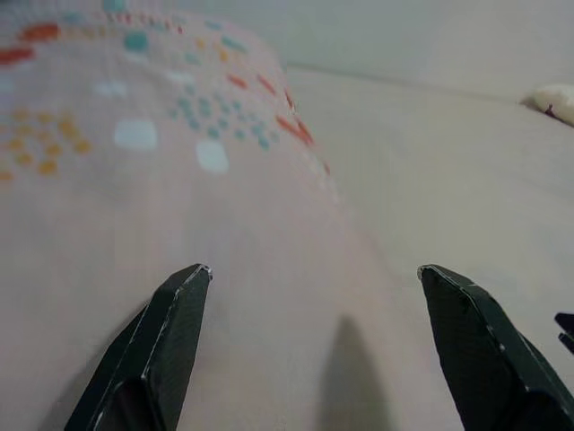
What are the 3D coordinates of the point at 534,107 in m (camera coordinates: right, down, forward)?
(0.658, -0.287, 0.981)

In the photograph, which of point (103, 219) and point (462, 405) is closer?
point (462, 405)

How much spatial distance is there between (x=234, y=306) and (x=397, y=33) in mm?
938

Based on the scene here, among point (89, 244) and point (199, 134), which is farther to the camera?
point (199, 134)

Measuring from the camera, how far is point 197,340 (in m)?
0.102

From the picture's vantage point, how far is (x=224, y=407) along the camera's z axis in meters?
0.099

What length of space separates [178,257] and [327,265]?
61 mm

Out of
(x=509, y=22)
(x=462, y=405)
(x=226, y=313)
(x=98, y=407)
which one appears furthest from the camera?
(x=509, y=22)

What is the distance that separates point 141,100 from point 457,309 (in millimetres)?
160

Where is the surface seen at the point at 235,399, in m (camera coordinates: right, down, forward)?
(-0.015, 0.051, 0.102)

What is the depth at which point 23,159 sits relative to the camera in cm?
12.8

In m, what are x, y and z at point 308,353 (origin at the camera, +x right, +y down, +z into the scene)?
(0.006, 0.045, 0.119)

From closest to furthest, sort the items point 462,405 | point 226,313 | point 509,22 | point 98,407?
1. point 98,407
2. point 462,405
3. point 226,313
4. point 509,22

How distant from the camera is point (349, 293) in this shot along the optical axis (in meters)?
0.145

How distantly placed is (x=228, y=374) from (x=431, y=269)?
0.067m

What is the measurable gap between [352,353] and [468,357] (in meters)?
0.048

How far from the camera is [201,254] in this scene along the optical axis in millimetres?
130

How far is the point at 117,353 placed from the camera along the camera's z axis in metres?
0.072

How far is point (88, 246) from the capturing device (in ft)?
0.379

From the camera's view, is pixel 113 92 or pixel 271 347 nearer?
pixel 271 347

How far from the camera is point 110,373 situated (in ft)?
0.222

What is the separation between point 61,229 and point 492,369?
0.408 feet

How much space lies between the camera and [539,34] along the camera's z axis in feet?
3.058
